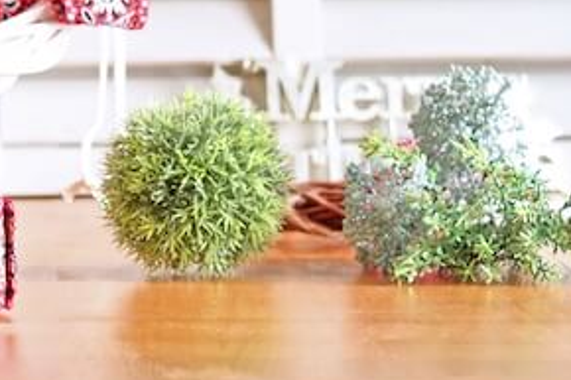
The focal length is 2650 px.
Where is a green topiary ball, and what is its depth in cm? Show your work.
Position in the image: (195, 186)
Opposite edges: (115, 237), (274, 134)
Size in pixels = √((274 - 115)² + (237 - 134)²) = 189 px
True size ≈ 10.9 cm
Distance from the camera = focal length × true size / size in pixels = 2650 × 10.9 / 189 = 152.8 cm
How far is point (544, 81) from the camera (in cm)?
226.1
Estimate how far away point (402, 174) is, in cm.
151.3
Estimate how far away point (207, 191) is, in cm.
151.4
